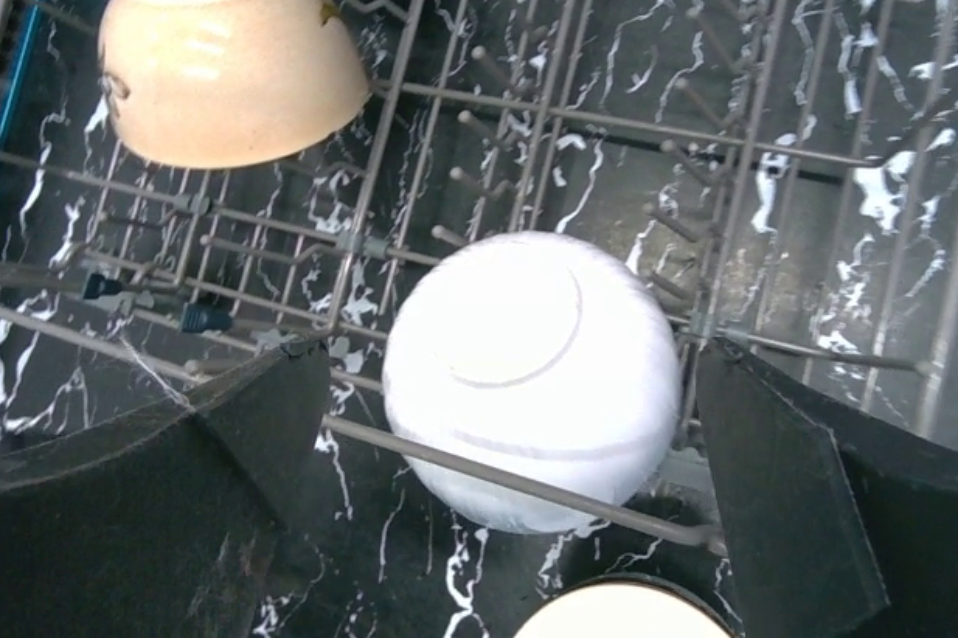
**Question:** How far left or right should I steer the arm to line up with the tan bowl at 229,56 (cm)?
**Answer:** 11.6 centimeters left

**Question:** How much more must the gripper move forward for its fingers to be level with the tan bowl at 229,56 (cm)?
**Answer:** 15.7 centimeters

